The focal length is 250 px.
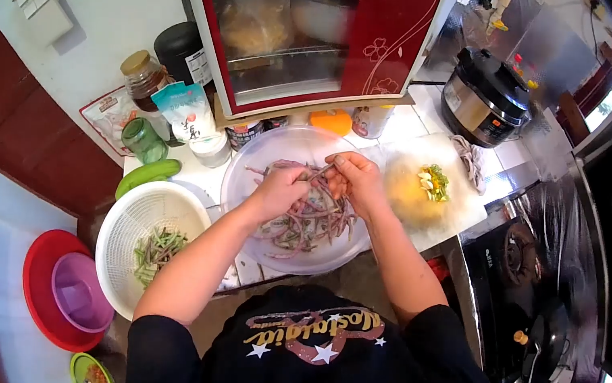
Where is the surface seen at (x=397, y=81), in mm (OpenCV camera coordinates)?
(211, -251, 498)

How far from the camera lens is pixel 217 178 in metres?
0.599

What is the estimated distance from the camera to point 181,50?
0.385 m

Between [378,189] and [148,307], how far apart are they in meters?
0.376

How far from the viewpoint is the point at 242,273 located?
507 mm

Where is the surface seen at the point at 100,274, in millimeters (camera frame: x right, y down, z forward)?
(-453, 176, 384)

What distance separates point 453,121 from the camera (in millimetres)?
722

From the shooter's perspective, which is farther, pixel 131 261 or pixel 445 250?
pixel 445 250

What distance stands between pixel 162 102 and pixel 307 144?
0.370 m

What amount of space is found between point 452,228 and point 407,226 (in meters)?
0.144

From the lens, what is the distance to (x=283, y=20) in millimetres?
409

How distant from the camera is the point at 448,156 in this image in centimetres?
68.3

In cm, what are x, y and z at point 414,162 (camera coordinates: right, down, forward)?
(31.0, -8.7, 65.6)

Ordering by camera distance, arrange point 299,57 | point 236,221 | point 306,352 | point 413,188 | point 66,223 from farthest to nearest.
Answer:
point 66,223 → point 299,57 → point 413,188 → point 236,221 → point 306,352

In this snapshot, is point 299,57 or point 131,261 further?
point 299,57

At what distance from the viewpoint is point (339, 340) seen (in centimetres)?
24.8

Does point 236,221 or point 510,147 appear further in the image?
point 510,147

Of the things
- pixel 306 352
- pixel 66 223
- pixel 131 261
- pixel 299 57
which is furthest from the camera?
pixel 66 223

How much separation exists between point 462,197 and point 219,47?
0.702 metres

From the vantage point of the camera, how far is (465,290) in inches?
31.72

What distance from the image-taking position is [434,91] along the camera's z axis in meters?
0.841

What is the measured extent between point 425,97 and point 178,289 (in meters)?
0.972

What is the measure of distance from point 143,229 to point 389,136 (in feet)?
2.377
